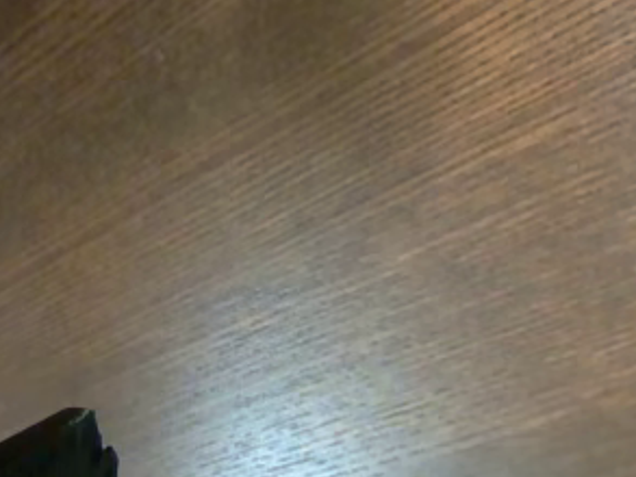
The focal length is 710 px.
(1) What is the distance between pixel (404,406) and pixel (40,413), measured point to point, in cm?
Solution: 13.3 centimetres
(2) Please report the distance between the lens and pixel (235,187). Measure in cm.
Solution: 19.7 centimetres
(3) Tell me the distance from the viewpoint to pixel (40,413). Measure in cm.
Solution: 26.5 centimetres
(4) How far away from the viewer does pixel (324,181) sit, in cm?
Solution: 18.7 centimetres
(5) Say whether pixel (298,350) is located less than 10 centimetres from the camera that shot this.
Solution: no
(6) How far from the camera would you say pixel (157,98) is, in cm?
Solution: 19.3 centimetres
